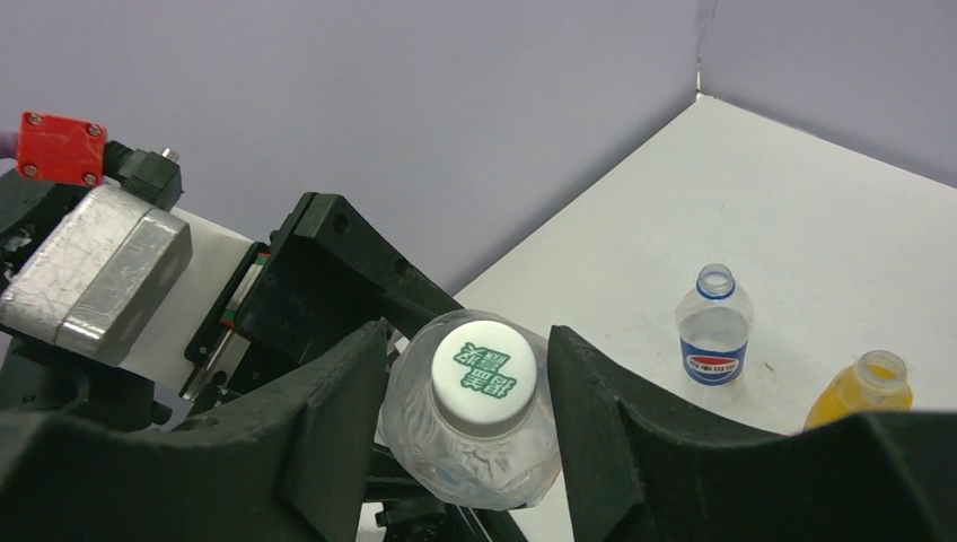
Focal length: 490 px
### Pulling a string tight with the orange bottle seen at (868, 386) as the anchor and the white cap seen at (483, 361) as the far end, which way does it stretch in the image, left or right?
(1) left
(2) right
(1) left

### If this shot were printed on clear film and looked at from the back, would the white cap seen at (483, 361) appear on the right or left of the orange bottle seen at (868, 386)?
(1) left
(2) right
(2) right

